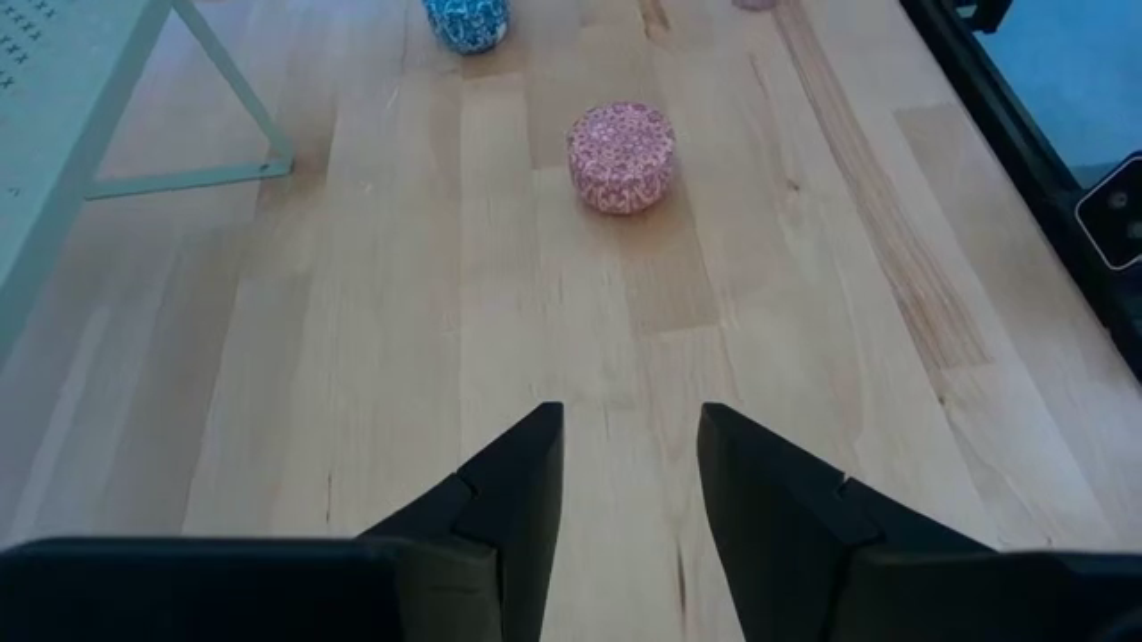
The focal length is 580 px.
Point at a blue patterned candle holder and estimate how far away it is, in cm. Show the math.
Location: (470, 36)
Endpoints: (432, 27), (505, 27)
Size in the image = 505 - 432 = 73 px
True size: about 5.5 cm
Depth = focal length * true size / size in the image = 580 * 5.5 / 73 = 43.7 cm
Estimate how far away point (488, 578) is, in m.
0.05
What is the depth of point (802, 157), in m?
0.37
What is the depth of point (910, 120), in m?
0.37
